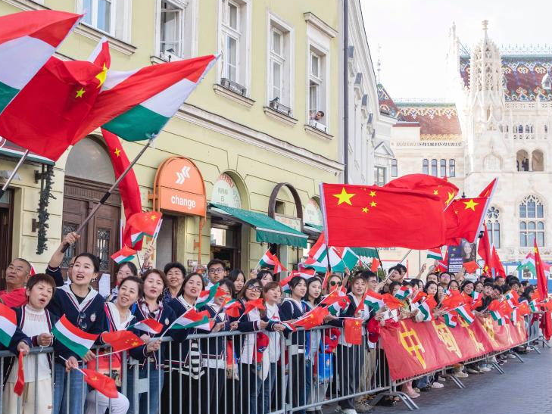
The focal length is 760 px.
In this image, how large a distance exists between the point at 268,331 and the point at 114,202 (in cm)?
541

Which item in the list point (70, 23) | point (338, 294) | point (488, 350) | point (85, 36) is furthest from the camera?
point (488, 350)

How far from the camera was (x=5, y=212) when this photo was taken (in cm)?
1065

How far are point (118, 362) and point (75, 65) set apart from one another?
8.13 feet

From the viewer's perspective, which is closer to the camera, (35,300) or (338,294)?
(35,300)

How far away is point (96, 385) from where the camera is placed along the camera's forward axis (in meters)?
5.63

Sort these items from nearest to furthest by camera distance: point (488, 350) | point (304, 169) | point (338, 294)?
point (338, 294) → point (488, 350) → point (304, 169)

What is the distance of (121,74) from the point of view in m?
6.79

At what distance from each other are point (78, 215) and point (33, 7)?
10.6 ft

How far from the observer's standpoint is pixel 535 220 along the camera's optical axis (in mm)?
78689

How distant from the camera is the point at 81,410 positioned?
600 centimetres

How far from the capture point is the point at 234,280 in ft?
31.4

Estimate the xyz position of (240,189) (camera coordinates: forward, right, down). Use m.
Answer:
(16.30, -0.76, -0.37)

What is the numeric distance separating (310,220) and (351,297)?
9.70 metres

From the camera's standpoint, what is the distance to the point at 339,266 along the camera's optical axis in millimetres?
13211

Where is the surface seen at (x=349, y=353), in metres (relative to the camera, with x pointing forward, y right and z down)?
(9.71, 0.93, 1.86)

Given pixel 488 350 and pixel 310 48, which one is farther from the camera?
pixel 310 48

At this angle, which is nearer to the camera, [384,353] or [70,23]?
[70,23]

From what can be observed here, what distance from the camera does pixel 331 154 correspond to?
20.8m

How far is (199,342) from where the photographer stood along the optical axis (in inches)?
282

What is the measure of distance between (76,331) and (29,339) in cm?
37

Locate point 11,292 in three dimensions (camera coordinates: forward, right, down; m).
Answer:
(6.52, -2.28, 0.74)

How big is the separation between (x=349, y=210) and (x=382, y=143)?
4447cm
